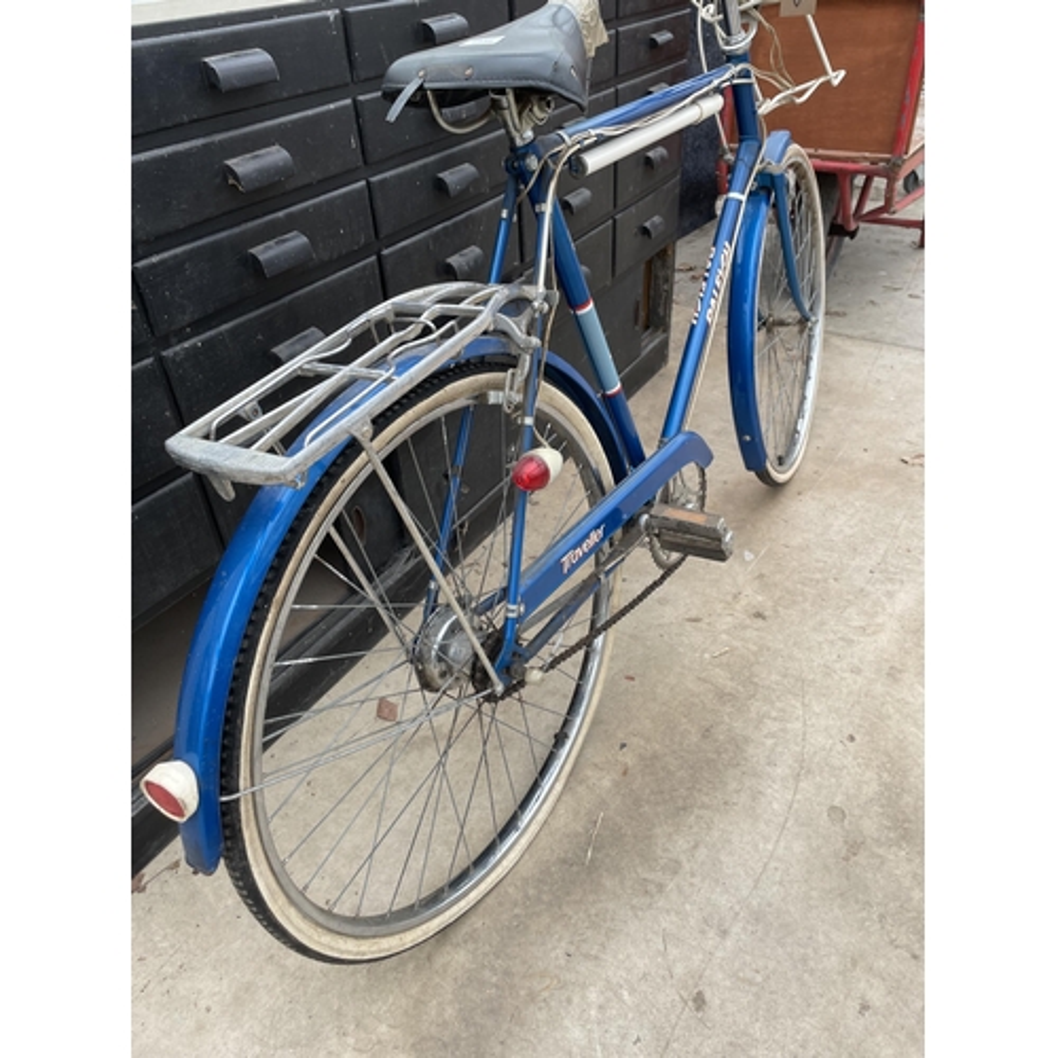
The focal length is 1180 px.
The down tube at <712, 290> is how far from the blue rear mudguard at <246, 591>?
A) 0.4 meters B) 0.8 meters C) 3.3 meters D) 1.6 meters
B
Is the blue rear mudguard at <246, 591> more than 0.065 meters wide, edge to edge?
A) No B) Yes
A
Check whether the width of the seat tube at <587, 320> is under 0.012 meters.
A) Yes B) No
B
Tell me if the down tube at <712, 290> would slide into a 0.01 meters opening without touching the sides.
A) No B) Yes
A
